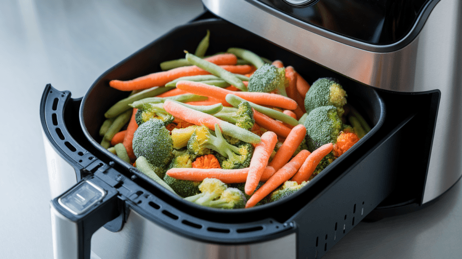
Relative to the camera, is the broccoli floret located at column 220, row 147 nearer than the orange carrot stick located at column 170, row 77? Yes or no? -> yes
Guess how far the surface at column 340, row 86 is from the lens. (in m) Leave out the unit. -> 0.591
Please tell me the depth of the surface at column 242, row 150 as seen from the camera. (in m) Leave out the unit. -> 0.538
